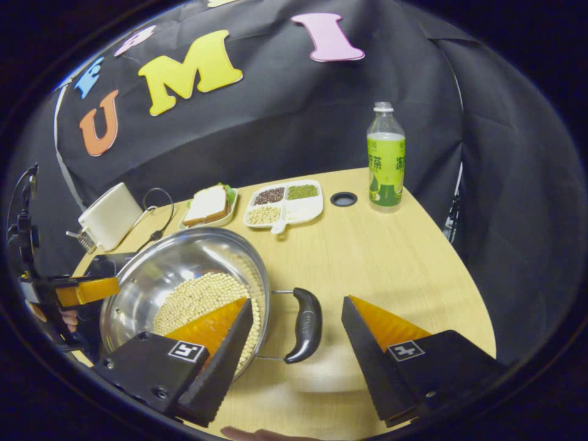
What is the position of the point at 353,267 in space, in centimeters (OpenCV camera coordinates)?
(8.2, 7.4, 25.6)

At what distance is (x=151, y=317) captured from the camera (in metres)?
0.217

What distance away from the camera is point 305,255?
295mm

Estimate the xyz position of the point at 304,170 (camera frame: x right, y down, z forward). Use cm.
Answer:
(3.6, -19.4, 65.6)

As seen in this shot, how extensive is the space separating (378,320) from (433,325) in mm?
140

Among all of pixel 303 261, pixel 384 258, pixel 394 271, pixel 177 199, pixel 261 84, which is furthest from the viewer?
pixel 177 199

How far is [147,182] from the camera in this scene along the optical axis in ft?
2.020

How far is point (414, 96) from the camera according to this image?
0.447 metres

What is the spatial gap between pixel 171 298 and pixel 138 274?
0.244ft

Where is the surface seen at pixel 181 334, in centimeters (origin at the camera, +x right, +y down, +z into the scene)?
(-6.5, 7.4, 8.1)

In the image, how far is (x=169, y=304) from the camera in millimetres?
241

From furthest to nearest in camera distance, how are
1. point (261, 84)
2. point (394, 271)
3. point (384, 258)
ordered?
point (261, 84) → point (384, 258) → point (394, 271)

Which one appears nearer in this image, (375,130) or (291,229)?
(375,130)

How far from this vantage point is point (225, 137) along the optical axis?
560 millimetres

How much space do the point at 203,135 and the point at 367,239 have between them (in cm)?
59.8

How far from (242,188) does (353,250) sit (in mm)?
395

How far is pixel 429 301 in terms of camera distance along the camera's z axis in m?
0.181

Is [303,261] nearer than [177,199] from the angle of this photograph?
Yes

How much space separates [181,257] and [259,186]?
0.324 m

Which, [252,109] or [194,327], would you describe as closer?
[194,327]

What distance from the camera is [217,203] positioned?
1.419 ft

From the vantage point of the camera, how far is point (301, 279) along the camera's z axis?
260mm

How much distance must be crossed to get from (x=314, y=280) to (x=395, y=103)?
26.19 inches
